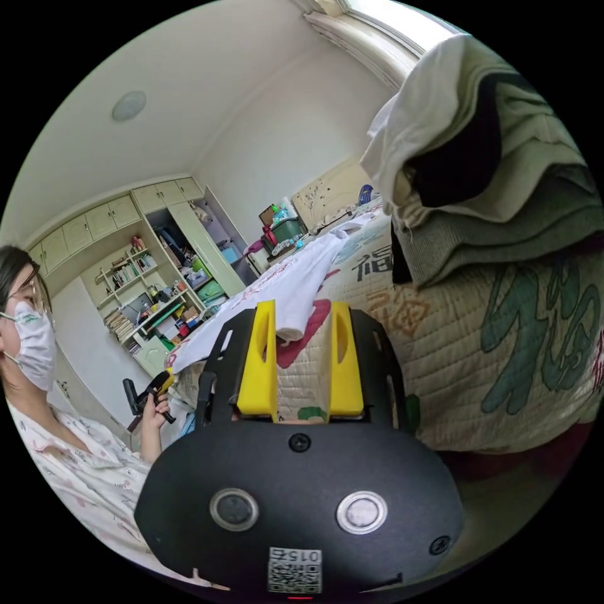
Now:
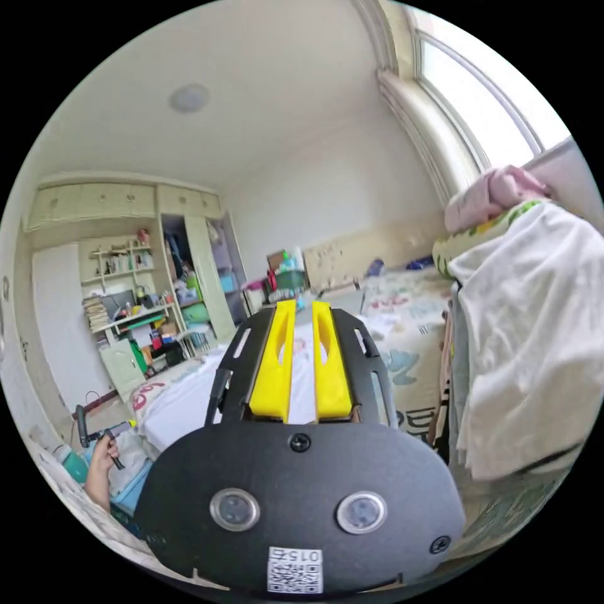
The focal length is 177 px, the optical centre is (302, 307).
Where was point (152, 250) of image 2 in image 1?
[150, 250]
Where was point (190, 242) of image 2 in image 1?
[182, 229]
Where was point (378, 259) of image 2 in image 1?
[366, 185]
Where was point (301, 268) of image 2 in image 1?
[294, 215]
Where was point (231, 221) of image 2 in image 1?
[213, 195]
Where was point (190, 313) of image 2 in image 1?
[205, 292]
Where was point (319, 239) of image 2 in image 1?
[302, 183]
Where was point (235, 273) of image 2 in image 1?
[234, 242]
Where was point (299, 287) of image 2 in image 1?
[297, 234]
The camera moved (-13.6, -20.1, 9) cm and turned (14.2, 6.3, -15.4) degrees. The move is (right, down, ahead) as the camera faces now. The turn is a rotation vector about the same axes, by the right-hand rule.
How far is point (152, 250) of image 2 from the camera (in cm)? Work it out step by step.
Match in image 1: (150, 250)
Lens distortion: too large to triangulate
Depth by eye ≈ 260.9 cm
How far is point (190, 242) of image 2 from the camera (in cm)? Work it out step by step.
Match in image 1: (182, 229)
Lens distortion: too large to triangulate
Depth by eye ≈ 295.5 cm
